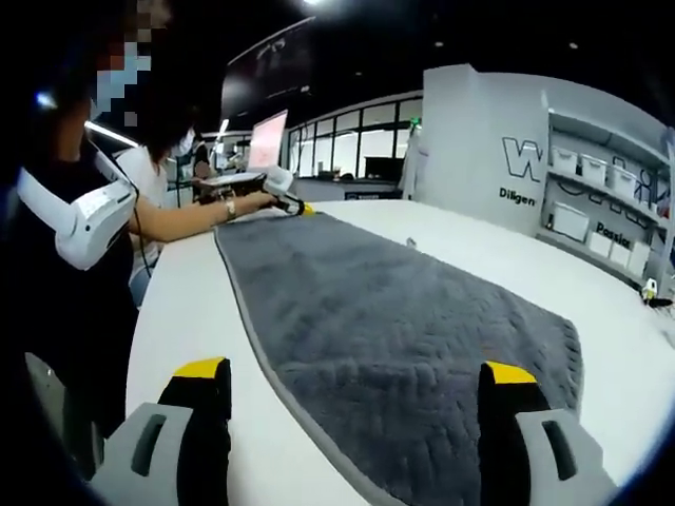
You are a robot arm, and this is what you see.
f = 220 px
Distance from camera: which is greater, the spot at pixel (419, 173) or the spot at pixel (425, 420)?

the spot at pixel (419, 173)

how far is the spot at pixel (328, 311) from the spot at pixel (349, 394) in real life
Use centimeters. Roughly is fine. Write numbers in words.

eleven centimetres

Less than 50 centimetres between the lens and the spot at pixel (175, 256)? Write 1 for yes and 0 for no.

1

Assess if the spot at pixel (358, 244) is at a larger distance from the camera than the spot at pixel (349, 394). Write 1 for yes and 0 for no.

1

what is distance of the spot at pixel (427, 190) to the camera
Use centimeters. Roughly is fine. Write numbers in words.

two hundred seventy-four centimetres

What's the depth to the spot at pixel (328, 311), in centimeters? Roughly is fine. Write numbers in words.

twenty-four centimetres

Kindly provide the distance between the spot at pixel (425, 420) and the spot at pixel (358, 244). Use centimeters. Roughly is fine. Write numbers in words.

thirty-six centimetres

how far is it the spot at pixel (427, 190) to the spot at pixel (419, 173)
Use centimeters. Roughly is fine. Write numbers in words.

twenty-five centimetres

